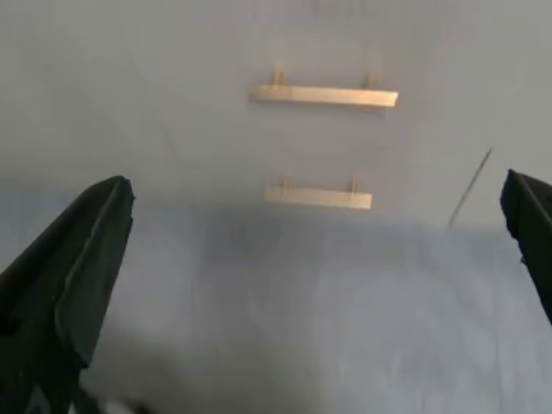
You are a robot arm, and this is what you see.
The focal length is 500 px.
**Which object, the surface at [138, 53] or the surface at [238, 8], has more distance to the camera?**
the surface at [138, 53]

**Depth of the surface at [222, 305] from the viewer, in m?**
0.838 m

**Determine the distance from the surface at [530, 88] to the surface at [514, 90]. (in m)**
0.015 m

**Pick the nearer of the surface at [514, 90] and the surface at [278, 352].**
the surface at [514, 90]

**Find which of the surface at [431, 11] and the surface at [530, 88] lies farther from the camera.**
the surface at [530, 88]

